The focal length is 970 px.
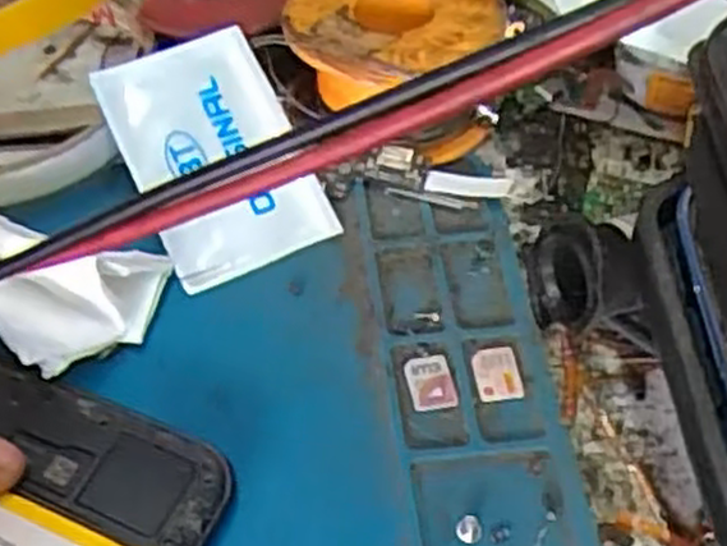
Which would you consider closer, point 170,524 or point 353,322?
point 170,524

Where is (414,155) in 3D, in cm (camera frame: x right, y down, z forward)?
(1.2, -2.9, 23.9)

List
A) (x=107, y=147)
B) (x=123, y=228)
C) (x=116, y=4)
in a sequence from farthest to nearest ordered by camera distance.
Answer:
(x=116, y=4), (x=107, y=147), (x=123, y=228)

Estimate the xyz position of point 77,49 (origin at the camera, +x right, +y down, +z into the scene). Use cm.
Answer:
(-8.5, -6.6, 28.3)

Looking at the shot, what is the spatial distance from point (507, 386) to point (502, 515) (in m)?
0.030

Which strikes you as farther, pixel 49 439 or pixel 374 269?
pixel 374 269

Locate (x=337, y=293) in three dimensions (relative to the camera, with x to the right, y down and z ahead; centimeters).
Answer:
(-0.6, 0.5, 21.8)

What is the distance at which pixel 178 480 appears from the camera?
0.178 metres

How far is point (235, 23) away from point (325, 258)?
66mm

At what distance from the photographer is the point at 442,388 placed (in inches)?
7.86

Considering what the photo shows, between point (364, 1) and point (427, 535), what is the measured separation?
0.451ft

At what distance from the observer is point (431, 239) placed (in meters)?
0.228

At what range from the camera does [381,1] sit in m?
0.250

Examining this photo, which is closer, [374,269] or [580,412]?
[580,412]

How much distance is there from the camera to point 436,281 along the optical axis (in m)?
0.220

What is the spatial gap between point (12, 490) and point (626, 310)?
0.416 feet

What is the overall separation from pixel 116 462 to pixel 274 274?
0.060 m

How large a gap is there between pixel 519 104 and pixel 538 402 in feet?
0.286

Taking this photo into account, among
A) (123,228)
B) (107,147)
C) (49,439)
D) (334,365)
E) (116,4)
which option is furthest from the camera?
(116,4)

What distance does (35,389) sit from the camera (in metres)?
0.191

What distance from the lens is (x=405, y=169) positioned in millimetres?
238

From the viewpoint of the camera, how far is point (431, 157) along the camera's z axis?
24.1 centimetres

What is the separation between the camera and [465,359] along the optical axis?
8.07 inches
